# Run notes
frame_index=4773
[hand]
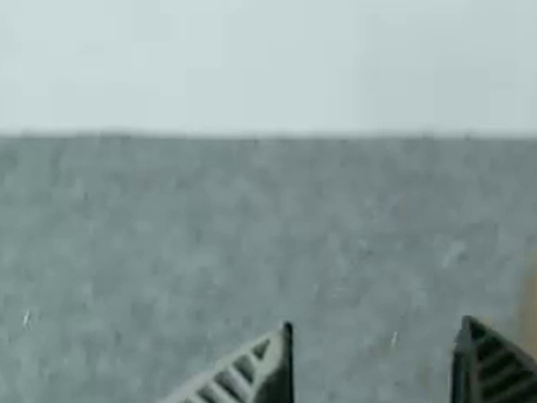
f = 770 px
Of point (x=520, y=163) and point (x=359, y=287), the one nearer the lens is point (x=359, y=287).
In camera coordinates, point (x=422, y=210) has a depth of 42.5 cm.
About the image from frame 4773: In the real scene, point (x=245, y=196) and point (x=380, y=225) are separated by 7.6 cm, point to point.
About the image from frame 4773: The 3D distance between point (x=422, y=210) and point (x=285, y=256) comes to 8.5 cm.
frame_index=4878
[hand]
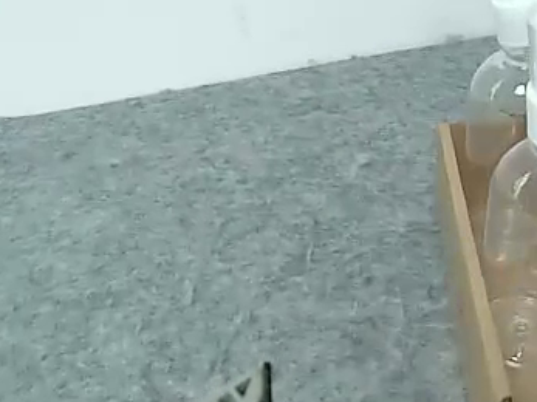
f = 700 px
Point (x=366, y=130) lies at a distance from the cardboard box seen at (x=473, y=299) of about 23.2 cm.
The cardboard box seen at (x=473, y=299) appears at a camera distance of 26.7 cm.
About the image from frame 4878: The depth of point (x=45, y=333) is 38.6 cm.
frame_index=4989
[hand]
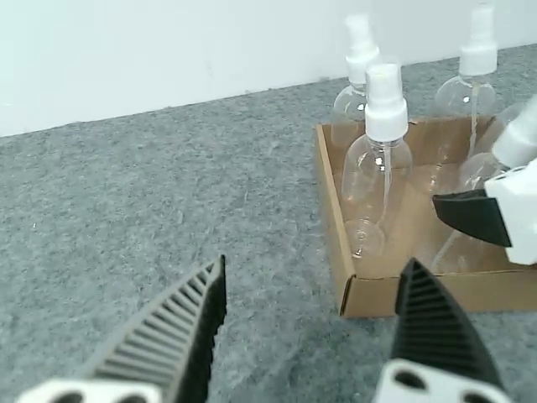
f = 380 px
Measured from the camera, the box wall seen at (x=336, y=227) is 27.4 cm away.
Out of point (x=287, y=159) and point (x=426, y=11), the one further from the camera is point (x=426, y=11).
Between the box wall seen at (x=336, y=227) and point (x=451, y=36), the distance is 45.7 cm.
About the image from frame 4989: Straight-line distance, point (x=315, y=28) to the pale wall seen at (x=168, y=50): 20.4 cm.
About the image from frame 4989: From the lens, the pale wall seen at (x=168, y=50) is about 51.6 cm away.
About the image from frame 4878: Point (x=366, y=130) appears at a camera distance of 48.2 cm.
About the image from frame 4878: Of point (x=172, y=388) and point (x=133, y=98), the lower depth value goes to point (x=172, y=388).
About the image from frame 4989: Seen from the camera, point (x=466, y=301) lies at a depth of 26.1 cm.
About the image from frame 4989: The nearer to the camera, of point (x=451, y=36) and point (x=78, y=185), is point (x=78, y=185).
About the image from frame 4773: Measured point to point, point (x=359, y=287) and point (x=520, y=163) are 14.9 cm apart.
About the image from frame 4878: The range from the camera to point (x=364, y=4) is 56.4 cm.
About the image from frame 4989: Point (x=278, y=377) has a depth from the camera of 26.8 cm.
